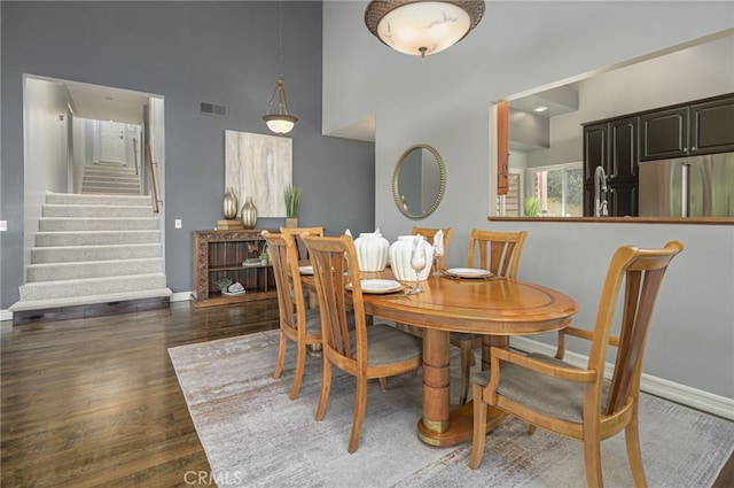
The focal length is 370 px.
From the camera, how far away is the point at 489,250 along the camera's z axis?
3365 mm

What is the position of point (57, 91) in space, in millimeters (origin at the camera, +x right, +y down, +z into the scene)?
(-4728, -2333, 5645)

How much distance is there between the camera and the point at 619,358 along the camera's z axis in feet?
4.14

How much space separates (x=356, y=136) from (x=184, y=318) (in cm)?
395

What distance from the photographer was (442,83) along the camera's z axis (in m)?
3.92

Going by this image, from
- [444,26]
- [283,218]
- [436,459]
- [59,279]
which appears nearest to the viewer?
[436,459]

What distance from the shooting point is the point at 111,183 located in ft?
30.7

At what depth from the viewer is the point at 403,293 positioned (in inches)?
71.8

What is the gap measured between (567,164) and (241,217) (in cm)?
525

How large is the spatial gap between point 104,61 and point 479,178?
4.69 m

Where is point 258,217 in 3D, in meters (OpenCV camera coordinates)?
(-1.64, -0.40, 5.58)

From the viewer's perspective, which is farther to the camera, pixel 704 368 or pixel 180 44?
pixel 180 44

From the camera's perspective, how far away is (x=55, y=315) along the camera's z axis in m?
4.04

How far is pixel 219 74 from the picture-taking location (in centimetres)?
528

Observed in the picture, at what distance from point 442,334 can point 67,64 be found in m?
5.27

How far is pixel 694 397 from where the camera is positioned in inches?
88.6

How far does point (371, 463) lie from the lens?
1.66m

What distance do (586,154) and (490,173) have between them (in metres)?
2.61

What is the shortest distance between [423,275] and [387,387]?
820mm

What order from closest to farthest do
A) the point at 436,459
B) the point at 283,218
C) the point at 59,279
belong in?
the point at 436,459, the point at 59,279, the point at 283,218

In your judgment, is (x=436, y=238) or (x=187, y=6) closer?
(x=436, y=238)

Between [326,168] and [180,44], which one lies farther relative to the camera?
[326,168]

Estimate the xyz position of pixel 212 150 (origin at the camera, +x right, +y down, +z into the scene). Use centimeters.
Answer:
(-218, -131, 521)
